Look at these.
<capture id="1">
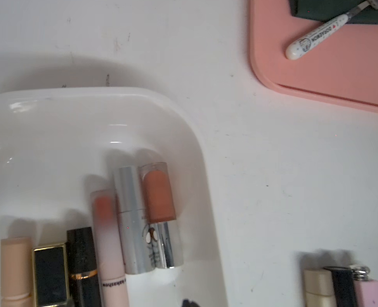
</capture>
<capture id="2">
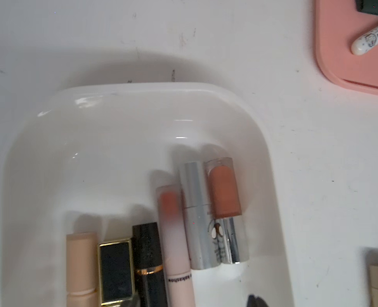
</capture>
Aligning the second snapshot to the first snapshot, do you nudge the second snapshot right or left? Left
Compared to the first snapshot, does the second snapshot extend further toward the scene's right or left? Left
